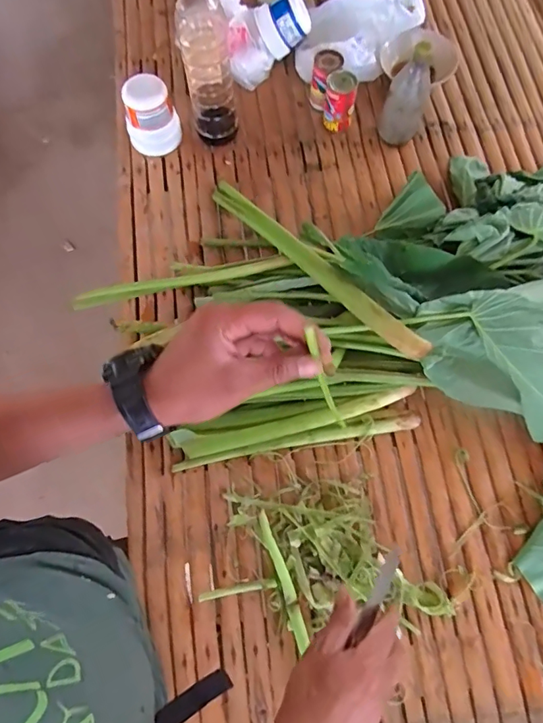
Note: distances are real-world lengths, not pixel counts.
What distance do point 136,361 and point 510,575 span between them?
56.5 cm

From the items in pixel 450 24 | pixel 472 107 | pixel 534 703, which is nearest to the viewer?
pixel 534 703

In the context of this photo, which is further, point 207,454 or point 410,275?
point 410,275

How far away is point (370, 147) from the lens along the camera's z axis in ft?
2.82

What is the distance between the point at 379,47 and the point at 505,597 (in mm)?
941

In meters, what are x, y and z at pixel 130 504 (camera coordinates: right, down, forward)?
(-0.201, 0.203, 0.663)

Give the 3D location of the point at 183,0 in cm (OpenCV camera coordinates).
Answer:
(-12.4, -50.8, 65.6)

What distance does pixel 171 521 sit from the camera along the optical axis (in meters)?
0.65

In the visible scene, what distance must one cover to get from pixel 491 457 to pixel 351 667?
0.38 meters

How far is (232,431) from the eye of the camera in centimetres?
65.6

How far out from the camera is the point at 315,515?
0.63m

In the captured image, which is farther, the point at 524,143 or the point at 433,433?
the point at 524,143

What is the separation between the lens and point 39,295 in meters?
1.90

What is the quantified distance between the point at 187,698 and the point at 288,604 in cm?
15.6

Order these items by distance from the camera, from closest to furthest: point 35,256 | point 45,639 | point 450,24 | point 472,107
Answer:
1. point 45,639
2. point 472,107
3. point 450,24
4. point 35,256

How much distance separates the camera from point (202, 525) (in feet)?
2.12

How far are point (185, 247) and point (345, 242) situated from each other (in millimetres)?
272

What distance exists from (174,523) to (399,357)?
1.292 ft

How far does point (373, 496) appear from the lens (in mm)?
651

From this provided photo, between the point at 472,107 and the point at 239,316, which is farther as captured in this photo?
the point at 472,107

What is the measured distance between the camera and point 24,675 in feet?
0.89

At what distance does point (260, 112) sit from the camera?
2.906 ft

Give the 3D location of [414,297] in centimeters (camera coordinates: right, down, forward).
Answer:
(20.5, -9.2, 67.0)
